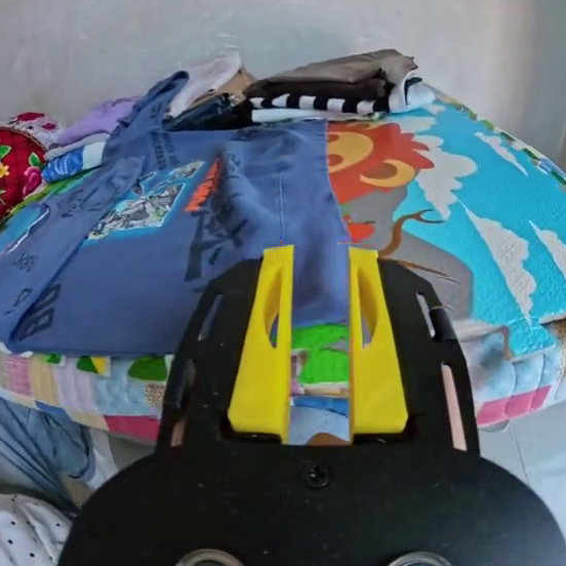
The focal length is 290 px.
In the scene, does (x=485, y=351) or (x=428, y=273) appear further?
(x=428, y=273)

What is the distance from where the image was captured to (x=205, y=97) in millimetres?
580

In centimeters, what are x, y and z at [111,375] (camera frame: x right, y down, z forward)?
(-16.0, 8.8, 23.8)

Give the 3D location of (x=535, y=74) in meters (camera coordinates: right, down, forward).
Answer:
(1.025, -0.837, 0.680)

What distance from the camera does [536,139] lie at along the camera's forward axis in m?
0.890

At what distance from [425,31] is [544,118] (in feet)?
2.404

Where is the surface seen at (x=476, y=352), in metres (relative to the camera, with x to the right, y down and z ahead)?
(0.145, 0.056, 0.186)

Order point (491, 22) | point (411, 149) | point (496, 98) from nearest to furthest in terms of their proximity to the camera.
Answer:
point (411, 149)
point (491, 22)
point (496, 98)

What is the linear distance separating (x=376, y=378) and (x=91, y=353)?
277 mm

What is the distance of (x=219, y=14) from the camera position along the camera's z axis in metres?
0.636

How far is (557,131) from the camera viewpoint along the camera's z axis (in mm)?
833

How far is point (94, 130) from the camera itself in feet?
2.198

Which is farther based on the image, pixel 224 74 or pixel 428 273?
pixel 224 74

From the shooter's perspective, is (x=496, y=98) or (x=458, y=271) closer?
(x=458, y=271)

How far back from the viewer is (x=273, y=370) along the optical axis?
0.073 m

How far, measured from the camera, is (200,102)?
0.584 meters

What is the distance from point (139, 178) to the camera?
518mm

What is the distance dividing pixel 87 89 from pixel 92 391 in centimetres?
112.0

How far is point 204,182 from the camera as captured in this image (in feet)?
1.410

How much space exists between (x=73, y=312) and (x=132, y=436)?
152 mm

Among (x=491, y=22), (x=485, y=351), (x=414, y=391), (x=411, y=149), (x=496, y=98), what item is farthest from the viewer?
(x=496, y=98)

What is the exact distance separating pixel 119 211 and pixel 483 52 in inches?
49.48

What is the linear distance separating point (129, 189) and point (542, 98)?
5.093 feet
